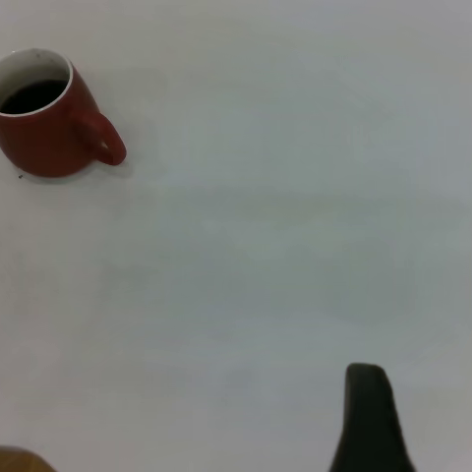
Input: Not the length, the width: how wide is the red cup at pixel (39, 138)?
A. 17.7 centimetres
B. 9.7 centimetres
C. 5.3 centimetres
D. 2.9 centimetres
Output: B. 9.7 centimetres
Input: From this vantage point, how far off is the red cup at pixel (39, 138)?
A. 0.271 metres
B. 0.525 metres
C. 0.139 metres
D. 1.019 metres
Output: B. 0.525 metres
